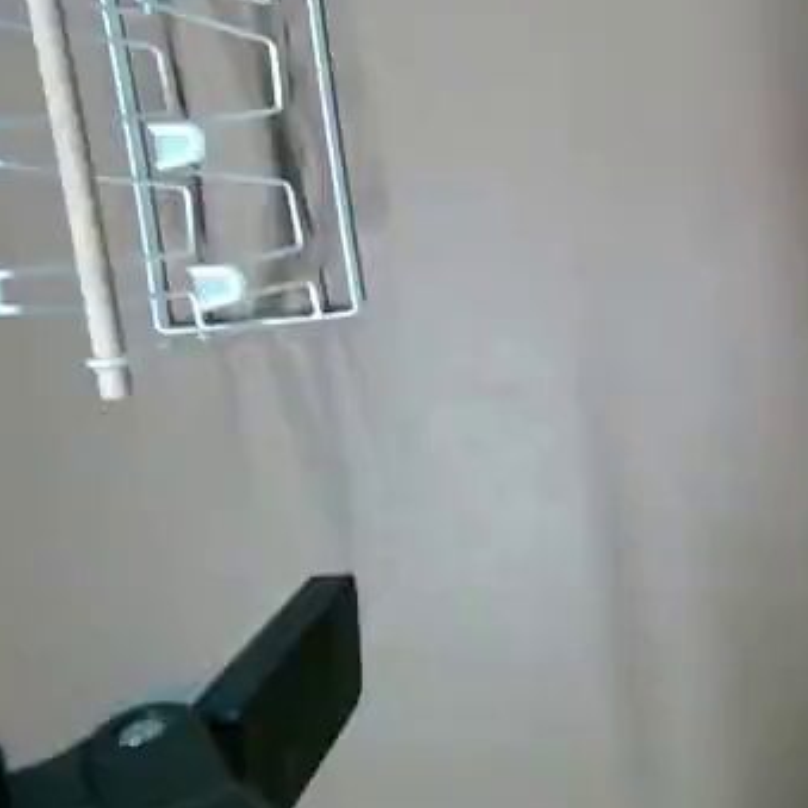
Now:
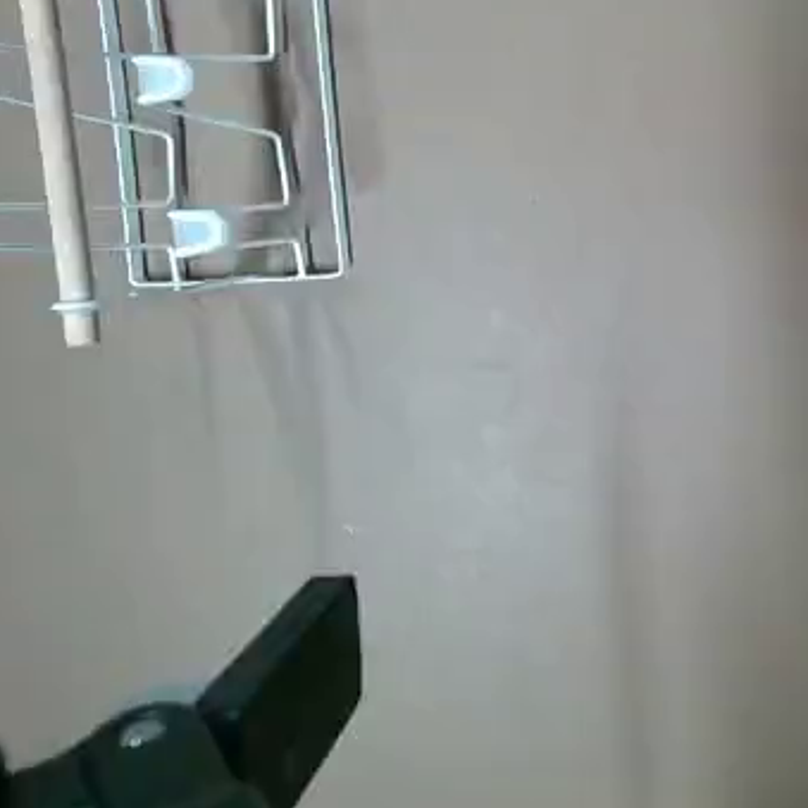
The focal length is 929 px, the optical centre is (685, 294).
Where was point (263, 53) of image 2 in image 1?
[270, 106]
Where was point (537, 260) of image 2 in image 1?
[540, 289]
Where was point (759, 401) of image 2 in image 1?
[760, 412]
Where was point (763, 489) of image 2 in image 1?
[770, 497]
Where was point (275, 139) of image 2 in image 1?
[286, 187]
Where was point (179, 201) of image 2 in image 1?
[200, 254]
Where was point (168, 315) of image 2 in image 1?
[193, 361]
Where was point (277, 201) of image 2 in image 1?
[291, 246]
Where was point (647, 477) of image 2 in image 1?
[657, 491]
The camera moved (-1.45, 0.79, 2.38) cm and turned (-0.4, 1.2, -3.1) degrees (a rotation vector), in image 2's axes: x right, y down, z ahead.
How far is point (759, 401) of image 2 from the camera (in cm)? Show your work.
Match in image 1: (760, 412)
Lens distortion: small
Corrected for the turn = (760, 412) rotated by (0.4, -1.2, 3.1) degrees = (734, 409)
Disparity in x = 734 - 759 = -25 px
Pixels from centre = 734 - 685 = 49 px
Depth = (focal length * move right - pixels from centre * move ahead) / disparity = (929 * (-1.45) - 49 * 2.38) / (-25) = (-1347.05 - 116.62) / (-25) = -1463.67 / (-25) = 58.5 cm
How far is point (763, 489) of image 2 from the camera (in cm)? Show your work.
Match in image 1: (770, 497)
Lens distortion: small
Corrected for the turn = (770, 497) rotated by (0.4, -1.2, 3.1) degrees = (739, 494)
Disparity in x = 739 - 763 = -24 px
Pixels from centre = 739 - 685 = 54 px
Depth = (focal length * move right - pixels from centre * move ahead) / disparity = (929 * (-1.45) - 54 * 2.38) / (-24) = (-1347.05 - 128.52) / (-24) = -1475.57 / (-24) = 61.5 cm
